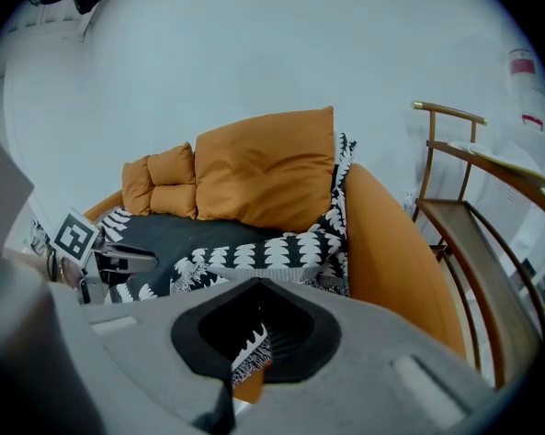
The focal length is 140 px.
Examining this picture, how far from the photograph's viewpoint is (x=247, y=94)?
0.41 m

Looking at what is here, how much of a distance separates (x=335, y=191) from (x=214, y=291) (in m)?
0.41

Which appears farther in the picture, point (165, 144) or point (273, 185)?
point (165, 144)

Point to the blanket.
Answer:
[247, 350]

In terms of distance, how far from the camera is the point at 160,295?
265mm

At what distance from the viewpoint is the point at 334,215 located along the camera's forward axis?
334mm

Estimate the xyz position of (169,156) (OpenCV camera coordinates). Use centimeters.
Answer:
(-46.5, -27.5, 50.2)

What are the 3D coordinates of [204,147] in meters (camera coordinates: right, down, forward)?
(-0.249, -0.259, 0.442)

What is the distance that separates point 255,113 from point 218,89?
0.19 meters

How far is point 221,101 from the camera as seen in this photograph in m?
0.43

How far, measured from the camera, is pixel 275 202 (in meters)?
0.38

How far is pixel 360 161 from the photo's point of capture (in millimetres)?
468

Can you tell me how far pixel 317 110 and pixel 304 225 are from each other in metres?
0.33

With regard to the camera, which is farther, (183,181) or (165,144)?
(165,144)

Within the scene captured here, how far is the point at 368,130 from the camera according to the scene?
0.40m

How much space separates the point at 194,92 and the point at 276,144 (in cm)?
49.6

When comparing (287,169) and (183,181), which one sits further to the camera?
(183,181)

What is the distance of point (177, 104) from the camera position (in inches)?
18.02
